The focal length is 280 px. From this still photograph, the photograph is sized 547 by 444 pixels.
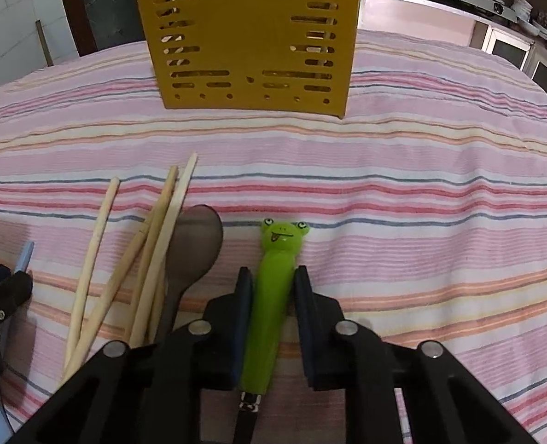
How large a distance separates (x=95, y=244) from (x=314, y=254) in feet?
0.393

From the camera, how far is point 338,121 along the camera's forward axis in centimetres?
19.4

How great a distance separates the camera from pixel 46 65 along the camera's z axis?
1.117 meters

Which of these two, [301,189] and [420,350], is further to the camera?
[301,189]

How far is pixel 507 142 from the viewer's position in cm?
17.9

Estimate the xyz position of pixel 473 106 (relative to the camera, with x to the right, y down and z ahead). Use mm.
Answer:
(194, -107, 208)

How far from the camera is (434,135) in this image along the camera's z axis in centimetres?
18.2

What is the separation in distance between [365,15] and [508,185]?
0.906 m

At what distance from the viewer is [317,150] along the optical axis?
17.3 cm

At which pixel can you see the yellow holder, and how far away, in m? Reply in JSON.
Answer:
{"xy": [252, 32], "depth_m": 0.155}

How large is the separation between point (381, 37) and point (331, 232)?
0.300m

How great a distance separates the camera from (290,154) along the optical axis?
6.74 inches

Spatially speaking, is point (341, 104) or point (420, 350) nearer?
point (420, 350)

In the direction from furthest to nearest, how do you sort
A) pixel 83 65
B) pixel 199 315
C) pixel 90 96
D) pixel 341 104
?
pixel 83 65 > pixel 90 96 > pixel 341 104 > pixel 199 315

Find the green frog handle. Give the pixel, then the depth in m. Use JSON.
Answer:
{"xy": [273, 290], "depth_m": 0.111}

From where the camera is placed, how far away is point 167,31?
0.157 m

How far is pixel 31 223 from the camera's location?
14.6 cm

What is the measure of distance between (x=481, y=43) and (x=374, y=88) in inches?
43.80

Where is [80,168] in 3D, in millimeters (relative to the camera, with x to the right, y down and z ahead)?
(-144, -37, 174)
